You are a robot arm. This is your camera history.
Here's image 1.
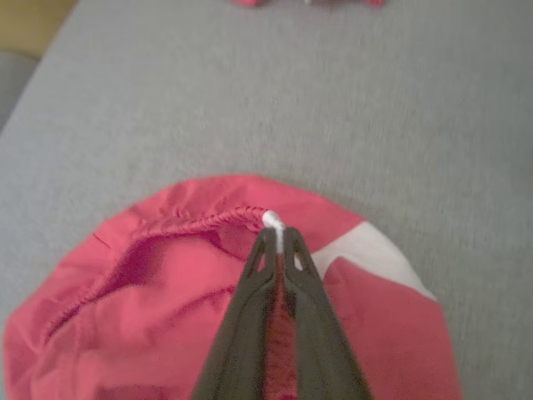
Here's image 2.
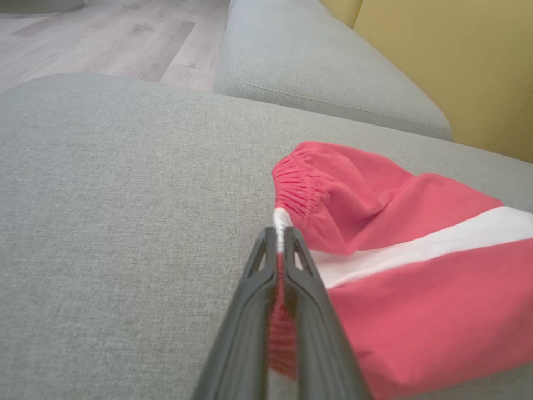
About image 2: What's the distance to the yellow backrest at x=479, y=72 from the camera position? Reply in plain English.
From the lens, the yellow backrest at x=479, y=72 is about 62.5 cm away.
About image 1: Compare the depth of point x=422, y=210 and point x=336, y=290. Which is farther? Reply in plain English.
Comparing point x=422, y=210 with point x=336, y=290, the object at greater depth is point x=422, y=210.
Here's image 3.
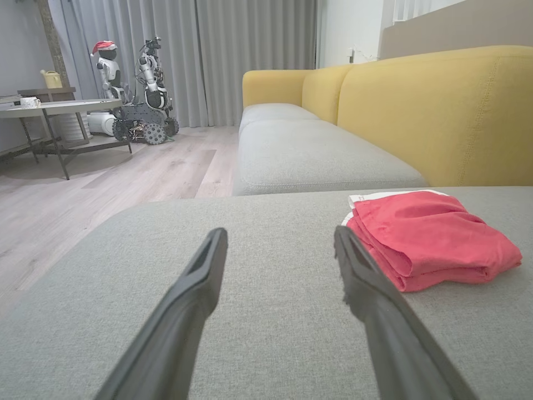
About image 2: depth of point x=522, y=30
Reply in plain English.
Looking through the camera, point x=522, y=30 is about 53.6 cm away.
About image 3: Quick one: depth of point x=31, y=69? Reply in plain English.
Seen from the camera, point x=31, y=69 lies at a depth of 265.8 cm.
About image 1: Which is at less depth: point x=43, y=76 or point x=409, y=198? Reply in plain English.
Between point x=43, y=76 and point x=409, y=198, the one closer to the camera is point x=409, y=198.
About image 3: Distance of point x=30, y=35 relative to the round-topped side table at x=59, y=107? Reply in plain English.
A straight line from the round-topped side table at x=59, y=107 to point x=30, y=35 would be 170.2 cm long.
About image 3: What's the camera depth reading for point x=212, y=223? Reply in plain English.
The picture puts point x=212, y=223 at a depth of 44.6 cm.
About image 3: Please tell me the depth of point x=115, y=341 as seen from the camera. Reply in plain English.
The depth of point x=115, y=341 is 25.1 cm.
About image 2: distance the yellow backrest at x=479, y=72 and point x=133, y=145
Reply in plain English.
The 3D distance between the yellow backrest at x=479, y=72 and point x=133, y=145 comes to 77.8 cm.
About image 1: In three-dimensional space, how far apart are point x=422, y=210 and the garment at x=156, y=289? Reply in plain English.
Measured in 3D, the distance from point x=422, y=210 to the garment at x=156, y=289 is 15.0 cm.
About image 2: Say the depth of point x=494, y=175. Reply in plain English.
Measured from the camera, point x=494, y=175 is 35.6 cm away.
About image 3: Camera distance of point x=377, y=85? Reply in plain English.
The estimated depth of point x=377, y=85 from the camera is 116.3 cm.
